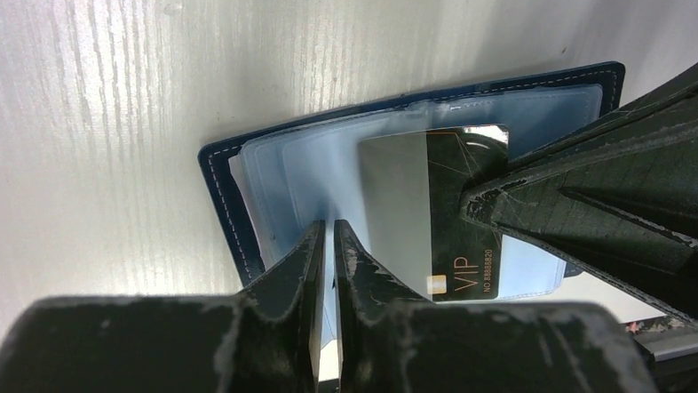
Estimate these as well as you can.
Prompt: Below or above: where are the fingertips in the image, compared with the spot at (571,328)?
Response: The fingertips appear above the spot at (571,328) in the image.

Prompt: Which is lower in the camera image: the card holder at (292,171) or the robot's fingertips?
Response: The robot's fingertips are lower in the camera image.

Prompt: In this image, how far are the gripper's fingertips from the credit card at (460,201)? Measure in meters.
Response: Something like 0.052 meters.

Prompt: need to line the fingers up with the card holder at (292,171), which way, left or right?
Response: Easy: left.

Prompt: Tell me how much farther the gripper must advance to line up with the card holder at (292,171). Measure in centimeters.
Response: The card holder at (292,171) is 0.9 centimeters ahead.

